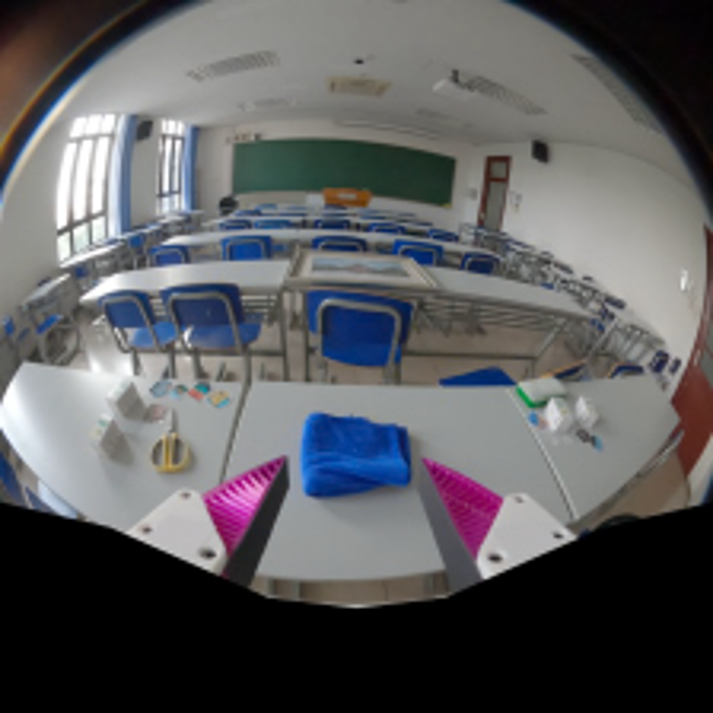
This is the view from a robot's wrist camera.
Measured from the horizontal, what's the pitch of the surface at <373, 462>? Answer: 34 degrees.
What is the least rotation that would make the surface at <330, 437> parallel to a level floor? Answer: 20 degrees.
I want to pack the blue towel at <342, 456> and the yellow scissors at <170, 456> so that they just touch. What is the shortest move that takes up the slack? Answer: 7.8 inches.
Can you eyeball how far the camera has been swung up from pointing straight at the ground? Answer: 55 degrees.
